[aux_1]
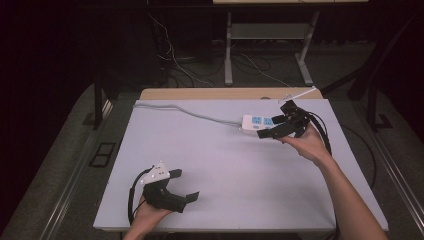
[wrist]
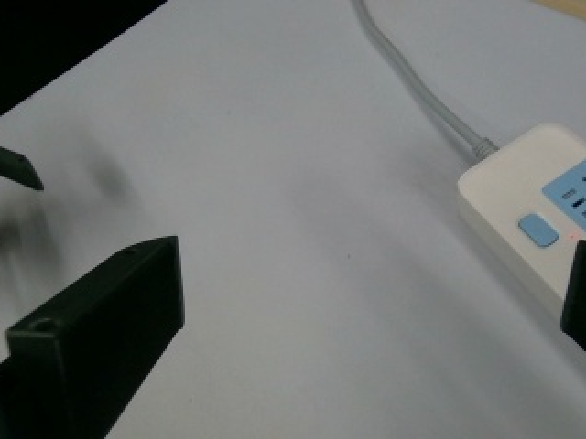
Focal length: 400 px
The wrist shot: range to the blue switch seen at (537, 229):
19 centimetres
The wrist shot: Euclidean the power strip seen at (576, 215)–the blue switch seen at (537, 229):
2 centimetres
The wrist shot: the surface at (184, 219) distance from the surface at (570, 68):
30 centimetres
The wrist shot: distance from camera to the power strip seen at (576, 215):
18 centimetres
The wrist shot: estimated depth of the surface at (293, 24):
38 centimetres
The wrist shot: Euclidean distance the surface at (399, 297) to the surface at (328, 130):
14 centimetres
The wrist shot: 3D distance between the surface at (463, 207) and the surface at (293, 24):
26 centimetres
